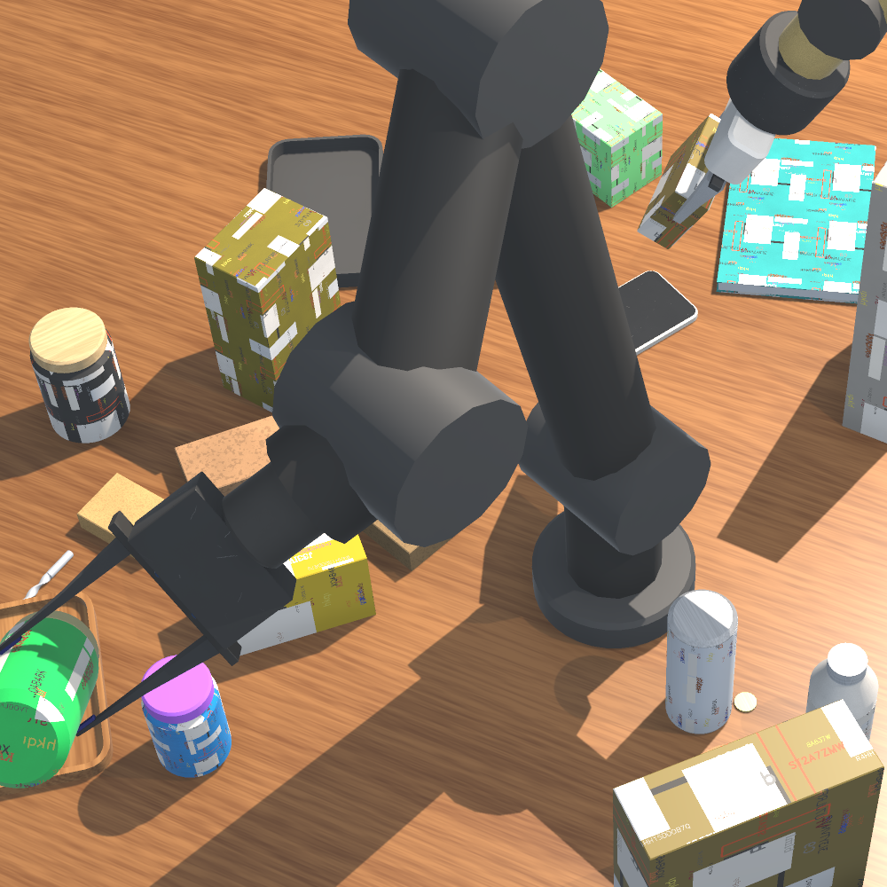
Input: For this image, determine the depth of the coin seen at (745, 702). [meters] A rough figure will do.
Output: 1.7 m
Input: Which of the two, the box seen at (679, 187) or the jar seen at (43, 696), is further from the camera?
Output: The box
Input: Pixel (851, 84) is how far from the camera in meters? A rough figure will do.
Output: 2.2 m
Input: How far does pixel (489, 678) lie from the point of view of this shot in meters? A rough figure will do.
Output: 1.8 m
Input: Is pixel (655, 765) nearer the camera than pixel (382, 113) is?
Output: Yep
Input: How far back from the lens is pixel (826, 272) in meters? A rough figure will do.
Output: 2.0 m
Input: Pixel (366, 197) vs pixel (512, 740): is the first one farther from the camera?
Output: Yep
Input: If I drew a straight line from the jar seen at (43, 696) to the box seen at (679, 187), how long would it be in meters? A rough figure will do.
Output: 0.6 m
